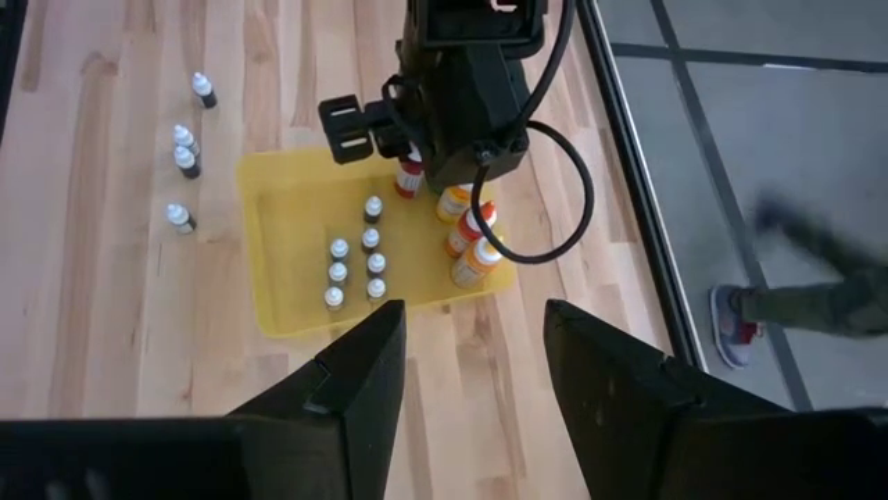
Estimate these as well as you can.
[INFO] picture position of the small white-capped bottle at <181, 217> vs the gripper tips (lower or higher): Higher.
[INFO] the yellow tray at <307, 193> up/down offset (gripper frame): Down by 2.7 inches.
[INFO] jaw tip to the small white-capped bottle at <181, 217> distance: 17.1 inches.
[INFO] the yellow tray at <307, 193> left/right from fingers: Left by 6.5 inches.
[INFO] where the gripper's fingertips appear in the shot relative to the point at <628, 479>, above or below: Above.
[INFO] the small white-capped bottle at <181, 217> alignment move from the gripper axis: Left by 10.6 inches; down by 2.9 inches.
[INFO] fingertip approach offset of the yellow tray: 16.1 inches.
